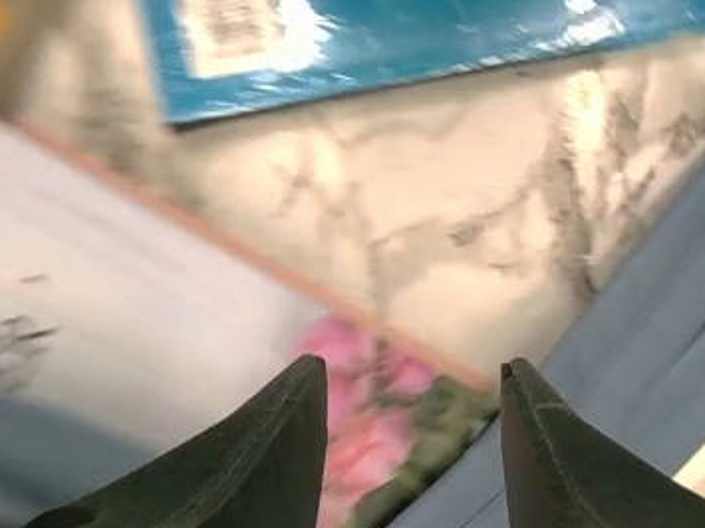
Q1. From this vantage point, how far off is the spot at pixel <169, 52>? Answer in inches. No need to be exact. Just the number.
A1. 11

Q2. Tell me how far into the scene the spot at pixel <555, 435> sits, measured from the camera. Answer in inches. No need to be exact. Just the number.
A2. 4

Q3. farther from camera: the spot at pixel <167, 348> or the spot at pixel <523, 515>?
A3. spot at pixel <167, 348>

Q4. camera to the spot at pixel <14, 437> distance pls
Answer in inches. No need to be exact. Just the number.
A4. 10

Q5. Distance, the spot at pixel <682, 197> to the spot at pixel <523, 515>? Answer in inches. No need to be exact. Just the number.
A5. 9

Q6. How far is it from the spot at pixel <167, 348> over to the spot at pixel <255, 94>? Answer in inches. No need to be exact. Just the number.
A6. 4

